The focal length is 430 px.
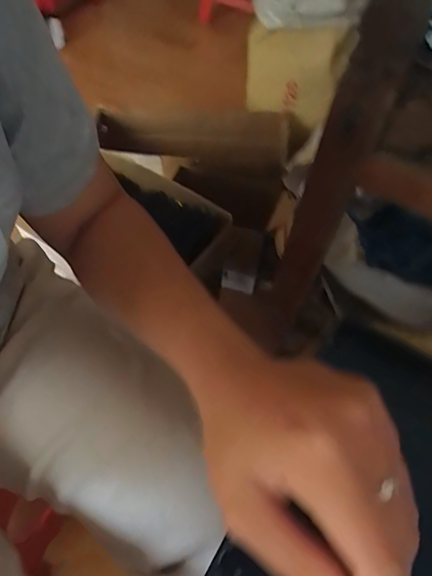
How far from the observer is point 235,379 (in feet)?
0.639

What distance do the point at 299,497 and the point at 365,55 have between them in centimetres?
30.3

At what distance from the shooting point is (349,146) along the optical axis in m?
0.377

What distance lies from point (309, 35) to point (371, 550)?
42.80 inches

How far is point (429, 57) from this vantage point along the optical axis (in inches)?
13.55

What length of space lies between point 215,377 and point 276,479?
0.058m

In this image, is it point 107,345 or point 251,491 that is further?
point 107,345

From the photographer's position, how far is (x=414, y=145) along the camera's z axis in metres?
0.361

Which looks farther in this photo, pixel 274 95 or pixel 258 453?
pixel 274 95

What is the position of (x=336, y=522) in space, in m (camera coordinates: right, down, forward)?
(0.041, 0.080, 0.145)

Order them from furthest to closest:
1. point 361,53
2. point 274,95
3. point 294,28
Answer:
point 274,95
point 294,28
point 361,53

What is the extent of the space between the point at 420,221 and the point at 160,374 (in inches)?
22.89

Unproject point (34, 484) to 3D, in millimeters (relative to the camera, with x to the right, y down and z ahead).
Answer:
(-148, 160, 347)

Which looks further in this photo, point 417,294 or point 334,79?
point 334,79

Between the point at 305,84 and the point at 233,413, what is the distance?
103.4 centimetres

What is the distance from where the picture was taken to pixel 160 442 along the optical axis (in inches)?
12.16

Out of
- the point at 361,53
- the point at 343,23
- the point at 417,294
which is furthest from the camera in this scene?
the point at 343,23

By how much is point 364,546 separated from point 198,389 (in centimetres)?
9.8

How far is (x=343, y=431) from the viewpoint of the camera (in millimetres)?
154

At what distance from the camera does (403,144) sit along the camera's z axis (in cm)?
36.3

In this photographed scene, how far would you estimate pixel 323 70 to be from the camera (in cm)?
98.2

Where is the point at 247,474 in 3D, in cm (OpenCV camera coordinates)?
(1.2, 7.3, 16.7)

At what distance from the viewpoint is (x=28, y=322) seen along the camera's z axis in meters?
0.395
